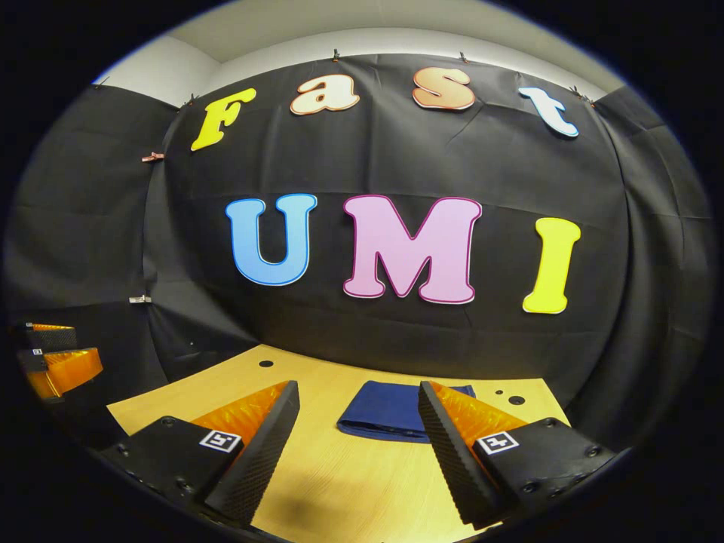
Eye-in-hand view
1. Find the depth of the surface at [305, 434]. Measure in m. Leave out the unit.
0.41
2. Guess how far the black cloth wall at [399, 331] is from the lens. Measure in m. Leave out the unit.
0.66
